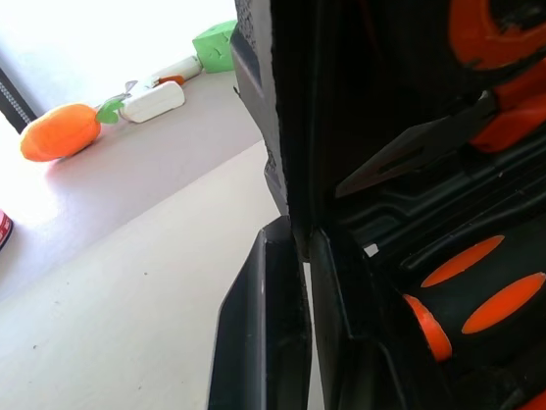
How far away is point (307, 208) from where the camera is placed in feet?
0.28

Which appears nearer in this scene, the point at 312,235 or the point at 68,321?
the point at 312,235

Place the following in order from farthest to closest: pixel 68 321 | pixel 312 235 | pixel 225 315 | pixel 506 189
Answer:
1. pixel 68 321
2. pixel 506 189
3. pixel 312 235
4. pixel 225 315

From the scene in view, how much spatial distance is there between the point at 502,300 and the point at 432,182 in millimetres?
39

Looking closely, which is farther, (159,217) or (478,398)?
(159,217)

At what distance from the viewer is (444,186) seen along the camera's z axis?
0.12 meters

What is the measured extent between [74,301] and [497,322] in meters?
0.20

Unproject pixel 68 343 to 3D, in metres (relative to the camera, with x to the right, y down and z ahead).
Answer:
(-0.099, 0.067, 0.183)

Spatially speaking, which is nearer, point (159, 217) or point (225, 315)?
point (225, 315)

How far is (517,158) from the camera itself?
124mm

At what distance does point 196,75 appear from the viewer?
57.4 cm

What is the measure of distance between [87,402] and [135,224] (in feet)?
0.39

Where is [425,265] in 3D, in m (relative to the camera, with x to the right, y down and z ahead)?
(0.044, 0.018, 0.113)

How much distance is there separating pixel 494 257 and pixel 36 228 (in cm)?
32.8

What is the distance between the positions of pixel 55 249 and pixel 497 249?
0.27 meters

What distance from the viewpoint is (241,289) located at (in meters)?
0.07

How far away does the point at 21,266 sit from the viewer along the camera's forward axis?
0.27 meters

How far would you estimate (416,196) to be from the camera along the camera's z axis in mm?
120

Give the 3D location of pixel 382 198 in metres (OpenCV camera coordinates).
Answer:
(0.034, -0.002, 0.121)

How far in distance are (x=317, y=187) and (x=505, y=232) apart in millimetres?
69

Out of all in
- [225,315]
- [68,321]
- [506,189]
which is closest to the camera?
[225,315]

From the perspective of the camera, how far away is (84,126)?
1.555 ft

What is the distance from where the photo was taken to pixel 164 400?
0.14 metres
